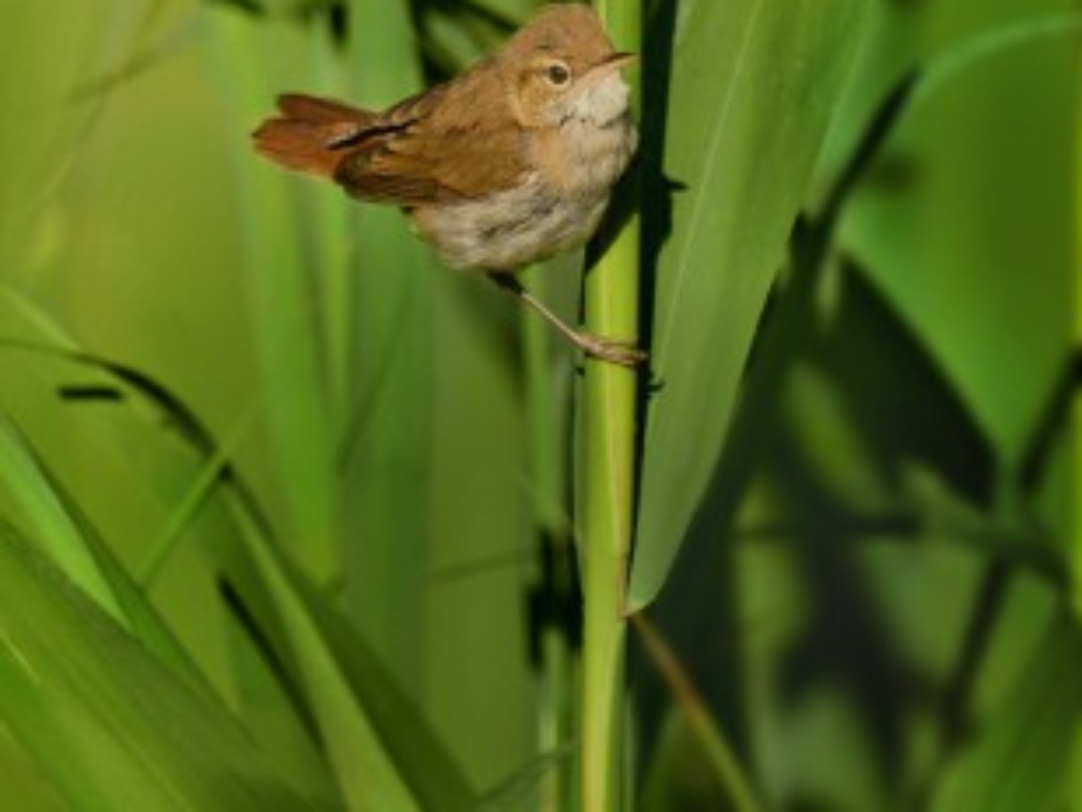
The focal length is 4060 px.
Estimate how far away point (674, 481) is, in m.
1.00
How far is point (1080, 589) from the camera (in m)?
1.26
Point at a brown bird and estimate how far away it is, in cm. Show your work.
Position in the image: (488, 152)
Endpoints: (260, 152), (635, 148)
Size in the image = √((635 − 260)² + (152 − 148)²) = 375 px
Physical size ≈ 10.5 cm
Depth = focal length × physical size / size in the image = 4060 × 10.5 / 375 = 113.7 cm
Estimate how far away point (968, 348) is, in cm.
134.7
